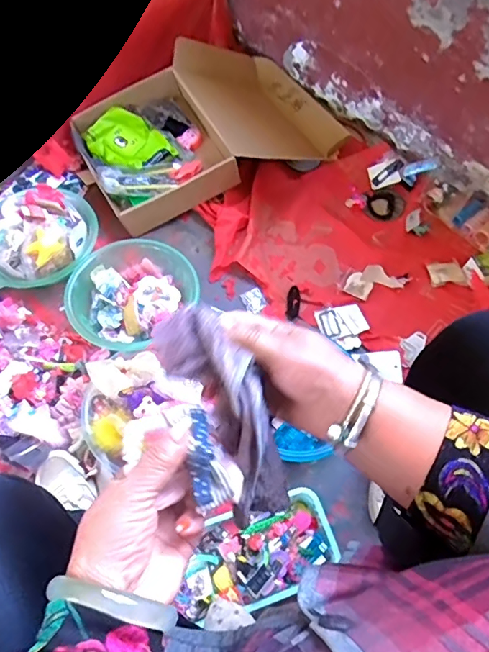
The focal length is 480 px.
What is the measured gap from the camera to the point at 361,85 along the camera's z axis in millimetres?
1143

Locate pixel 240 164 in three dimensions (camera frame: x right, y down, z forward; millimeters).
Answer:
(-8, -343, 1012)

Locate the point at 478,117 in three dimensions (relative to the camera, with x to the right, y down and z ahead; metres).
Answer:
(0.478, -0.425, 0.973)

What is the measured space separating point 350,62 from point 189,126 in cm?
41.1

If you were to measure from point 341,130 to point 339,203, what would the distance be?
0.647ft

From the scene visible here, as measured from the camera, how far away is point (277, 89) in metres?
1.264

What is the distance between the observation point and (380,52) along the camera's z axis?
41.53 inches

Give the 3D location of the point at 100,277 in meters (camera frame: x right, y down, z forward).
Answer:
(-0.280, -0.094, 0.926)

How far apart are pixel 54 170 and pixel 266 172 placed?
490 mm

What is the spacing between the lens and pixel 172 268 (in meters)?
0.957

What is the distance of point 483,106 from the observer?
3.123 ft

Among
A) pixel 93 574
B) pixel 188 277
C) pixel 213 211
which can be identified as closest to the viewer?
pixel 93 574

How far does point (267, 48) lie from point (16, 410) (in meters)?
1.115

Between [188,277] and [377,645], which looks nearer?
[377,645]

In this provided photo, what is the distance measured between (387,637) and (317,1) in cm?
123.9

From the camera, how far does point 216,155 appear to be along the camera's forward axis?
3.730 ft

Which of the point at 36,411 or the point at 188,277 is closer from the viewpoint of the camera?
the point at 36,411

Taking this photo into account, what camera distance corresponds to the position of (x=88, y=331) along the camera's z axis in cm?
85.2

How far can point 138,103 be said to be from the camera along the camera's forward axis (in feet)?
3.793

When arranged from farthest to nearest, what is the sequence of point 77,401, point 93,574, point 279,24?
point 279,24, point 77,401, point 93,574

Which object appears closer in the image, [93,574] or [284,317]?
[93,574]

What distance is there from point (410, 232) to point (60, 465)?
83.7 cm

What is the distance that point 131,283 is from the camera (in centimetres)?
93.7
